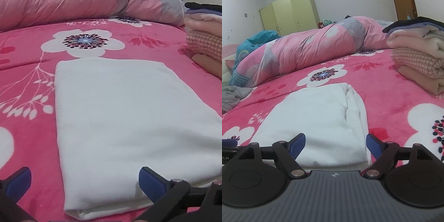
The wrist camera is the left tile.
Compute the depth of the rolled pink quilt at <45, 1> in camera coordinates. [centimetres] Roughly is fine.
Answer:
The distance between the lens and the rolled pink quilt at <45, 1> is 60 centimetres.
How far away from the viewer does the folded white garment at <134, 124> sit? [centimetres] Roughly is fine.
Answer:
Along the camera's viewing axis, the folded white garment at <134, 124> is 22 centimetres out.
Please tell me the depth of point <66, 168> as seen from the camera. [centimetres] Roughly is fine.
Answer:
The camera is separated from point <66, 168> by 17 centimetres.
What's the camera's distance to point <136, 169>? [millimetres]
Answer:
In this image, the depth of point <136, 169> is roughly 177 millimetres.
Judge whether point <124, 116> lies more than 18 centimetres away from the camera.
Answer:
yes
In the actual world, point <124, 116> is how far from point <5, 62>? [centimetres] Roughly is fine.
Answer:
Taking depth into account, point <124, 116> and point <5, 62> are 35 centimetres apart.
